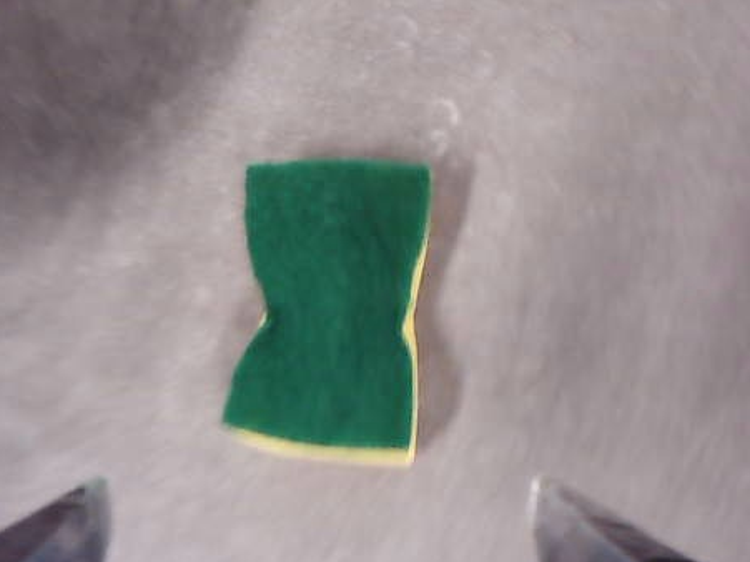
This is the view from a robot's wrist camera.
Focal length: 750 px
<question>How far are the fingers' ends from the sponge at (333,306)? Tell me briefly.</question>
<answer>The gap from the gripper tips to the sponge at (333,306) is around 5 in.</answer>
